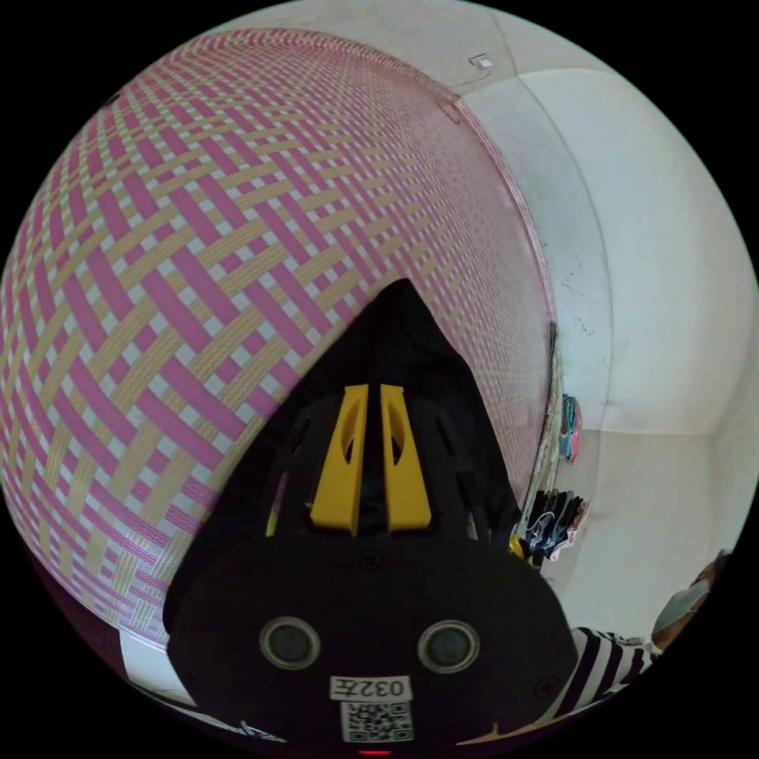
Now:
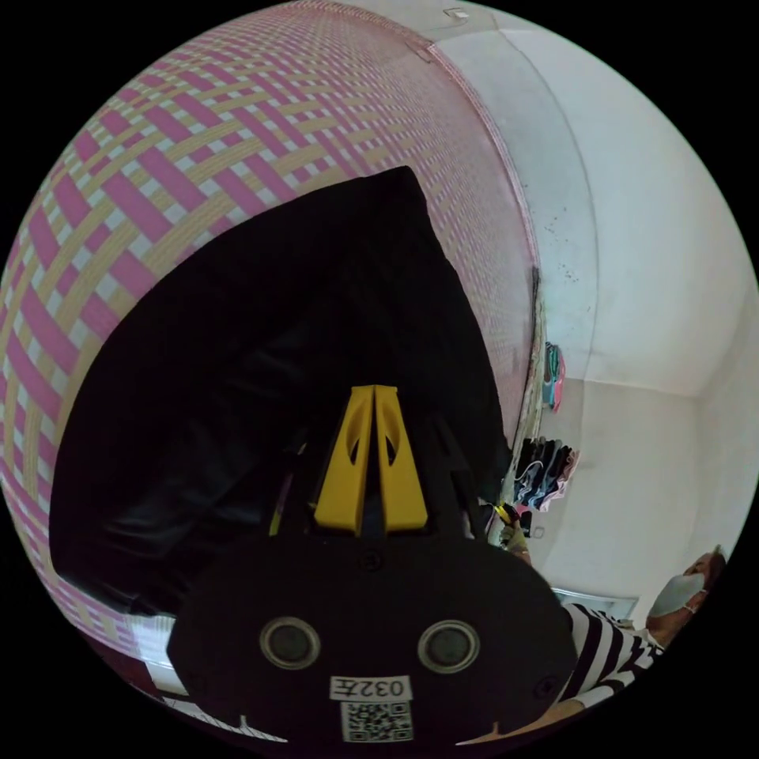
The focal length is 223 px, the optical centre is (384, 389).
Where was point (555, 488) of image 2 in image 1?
[565, 537]
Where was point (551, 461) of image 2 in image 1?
[562, 511]
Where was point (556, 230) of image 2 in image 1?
[572, 284]
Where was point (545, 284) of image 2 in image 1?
[562, 338]
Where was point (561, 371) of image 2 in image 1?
[578, 423]
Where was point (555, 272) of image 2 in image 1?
[571, 326]
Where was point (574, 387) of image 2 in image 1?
[590, 437]
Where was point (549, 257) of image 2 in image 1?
[566, 312]
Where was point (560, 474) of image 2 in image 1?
[571, 524]
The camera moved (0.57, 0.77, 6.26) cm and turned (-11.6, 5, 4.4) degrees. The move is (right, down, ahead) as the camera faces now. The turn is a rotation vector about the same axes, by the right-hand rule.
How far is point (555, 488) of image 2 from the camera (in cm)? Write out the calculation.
Match in image 1: (565, 537)
Lens distortion: too large to triangulate
Estimated depth ≈ 85.4 cm
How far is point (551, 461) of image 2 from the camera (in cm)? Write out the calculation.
Match in image 1: (562, 511)
Lens distortion: too large to triangulate
Estimated depth ≈ 87.6 cm
